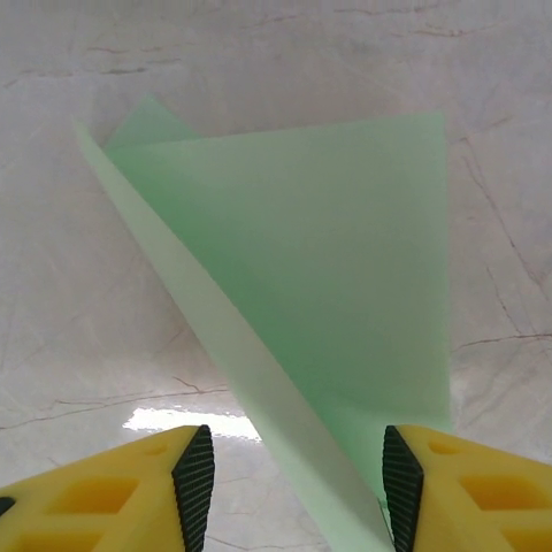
Along the approach axis only, how far from the fingertips to the paper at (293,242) in centimetres? Answer: roughly 3.5 cm
Gripper-to-paper alignment offset, please. I need it in centimetres. Answer: 0.1 cm to the left; 3.2 cm up
